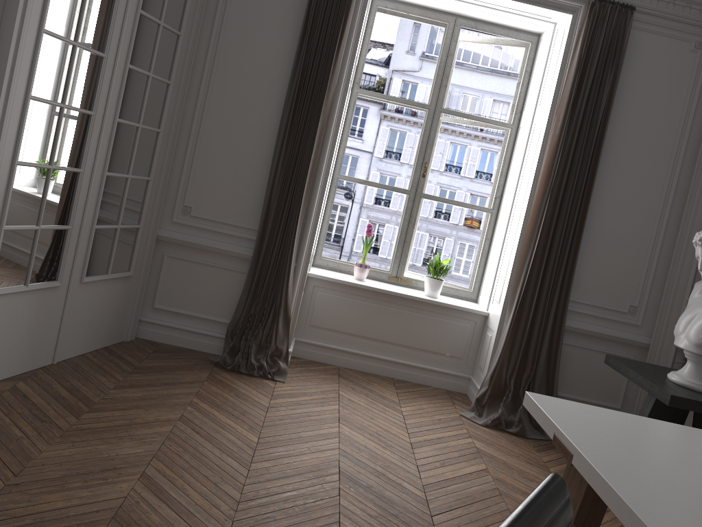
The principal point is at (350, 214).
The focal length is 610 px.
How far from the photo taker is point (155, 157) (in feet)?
13.6

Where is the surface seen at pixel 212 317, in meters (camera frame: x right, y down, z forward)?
(-1.02, 0.76, 4.47)

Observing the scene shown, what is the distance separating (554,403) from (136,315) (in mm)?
3030

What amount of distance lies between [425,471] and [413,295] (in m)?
1.68

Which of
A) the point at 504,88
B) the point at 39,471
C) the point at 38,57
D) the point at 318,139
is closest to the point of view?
the point at 39,471

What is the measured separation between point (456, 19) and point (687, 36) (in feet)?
5.67

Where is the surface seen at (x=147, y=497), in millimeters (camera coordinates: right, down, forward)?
(-834, 1159, 2486)

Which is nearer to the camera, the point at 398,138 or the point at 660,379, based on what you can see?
the point at 660,379

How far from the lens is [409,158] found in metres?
8.00

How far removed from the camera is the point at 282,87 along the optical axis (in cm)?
441

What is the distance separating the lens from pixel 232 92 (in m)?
4.40

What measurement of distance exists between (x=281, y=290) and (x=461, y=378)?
1684mm

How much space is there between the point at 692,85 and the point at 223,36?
3452 millimetres

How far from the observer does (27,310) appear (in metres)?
3.32

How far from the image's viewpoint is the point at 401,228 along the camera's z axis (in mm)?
5141

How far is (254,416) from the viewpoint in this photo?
352cm

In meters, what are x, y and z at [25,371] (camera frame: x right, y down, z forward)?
(-1.83, 0.88, 3.41)

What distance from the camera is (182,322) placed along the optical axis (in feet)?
14.7

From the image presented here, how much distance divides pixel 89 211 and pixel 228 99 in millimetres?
1318

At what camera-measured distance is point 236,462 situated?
2934 millimetres

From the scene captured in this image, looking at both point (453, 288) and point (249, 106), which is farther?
point (453, 288)

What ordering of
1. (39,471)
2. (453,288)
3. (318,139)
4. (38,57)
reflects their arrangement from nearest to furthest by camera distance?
(39,471), (38,57), (318,139), (453,288)

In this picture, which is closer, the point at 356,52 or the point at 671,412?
the point at 671,412
